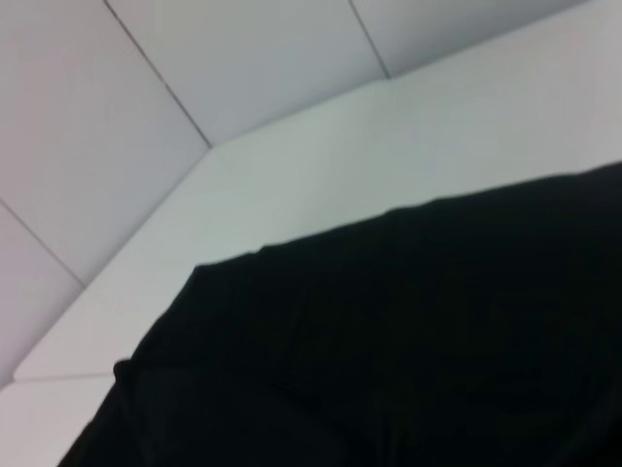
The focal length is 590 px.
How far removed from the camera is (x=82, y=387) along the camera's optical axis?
65.9cm

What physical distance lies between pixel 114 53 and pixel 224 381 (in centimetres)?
71.1

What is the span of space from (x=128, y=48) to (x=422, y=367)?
2.784ft

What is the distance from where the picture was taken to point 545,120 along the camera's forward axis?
1.898 ft

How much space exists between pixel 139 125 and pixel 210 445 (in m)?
0.72

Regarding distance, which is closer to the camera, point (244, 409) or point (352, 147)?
point (244, 409)

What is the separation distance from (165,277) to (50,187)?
10.58 inches

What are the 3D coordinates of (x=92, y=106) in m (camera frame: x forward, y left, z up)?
(0.971, 0.366, 0.211)

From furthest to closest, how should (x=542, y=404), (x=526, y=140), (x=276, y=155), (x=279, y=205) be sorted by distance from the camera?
(x=276, y=155) → (x=279, y=205) → (x=526, y=140) → (x=542, y=404)

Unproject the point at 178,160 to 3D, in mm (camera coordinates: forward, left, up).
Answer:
(1097, 257, 140)

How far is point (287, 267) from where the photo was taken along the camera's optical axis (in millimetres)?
615

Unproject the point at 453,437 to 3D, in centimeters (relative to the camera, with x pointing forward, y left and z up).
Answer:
(34.6, -8.0, -11.8)

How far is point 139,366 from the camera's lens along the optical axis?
619mm

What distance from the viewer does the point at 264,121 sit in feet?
3.54

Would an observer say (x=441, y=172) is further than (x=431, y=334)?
Yes

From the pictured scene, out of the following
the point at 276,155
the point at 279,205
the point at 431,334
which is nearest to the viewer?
the point at 431,334

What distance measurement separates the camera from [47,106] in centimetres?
91.0

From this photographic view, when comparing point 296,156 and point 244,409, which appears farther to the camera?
point 296,156

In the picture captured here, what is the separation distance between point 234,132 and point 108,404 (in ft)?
2.12

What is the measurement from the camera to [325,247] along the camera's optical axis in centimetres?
60.4

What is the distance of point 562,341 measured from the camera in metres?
0.36

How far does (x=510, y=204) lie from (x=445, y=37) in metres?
0.45

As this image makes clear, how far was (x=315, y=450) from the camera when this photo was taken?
39.6cm
